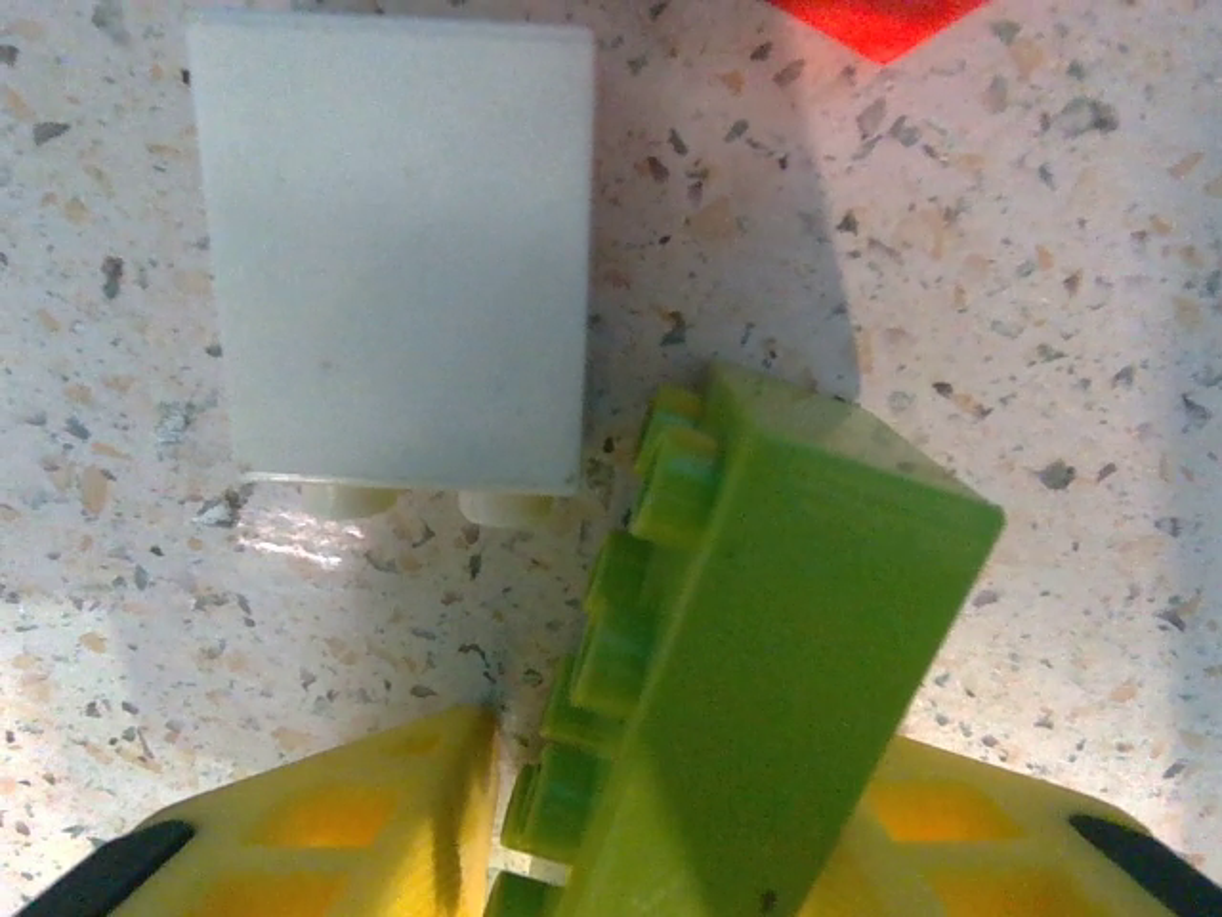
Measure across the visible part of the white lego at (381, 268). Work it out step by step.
Actual span ≈ 3.1 cm
Edge pixels: (212, 263), (588, 276)
Span in the image = √((588 − 212)² + (276 − 263)²) = 376 px
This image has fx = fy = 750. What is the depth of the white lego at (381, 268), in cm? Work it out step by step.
Depth = focal length × actual span ÷ span in the image = 750 × 3.1 ÷ 376 = 6.2 cm
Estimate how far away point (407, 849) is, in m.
0.060
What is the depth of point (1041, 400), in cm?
8.0
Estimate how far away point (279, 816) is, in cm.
6.7
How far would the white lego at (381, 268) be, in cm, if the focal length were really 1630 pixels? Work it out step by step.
Depth = focal length × actual span ÷ span in the image = 1630 × 3.1 ÷ 376 = 13.4 cm
